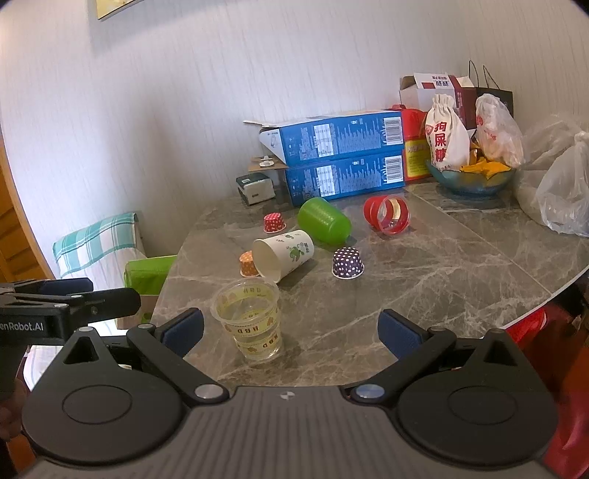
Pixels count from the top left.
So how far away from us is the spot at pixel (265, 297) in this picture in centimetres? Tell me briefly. 30.6 cm.
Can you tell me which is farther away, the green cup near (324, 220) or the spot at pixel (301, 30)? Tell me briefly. The more distant is the spot at pixel (301, 30).
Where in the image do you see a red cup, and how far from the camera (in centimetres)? (387, 214), 46.3 cm
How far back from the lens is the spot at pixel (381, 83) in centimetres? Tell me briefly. Roughly 80.5 cm from the viewpoint.
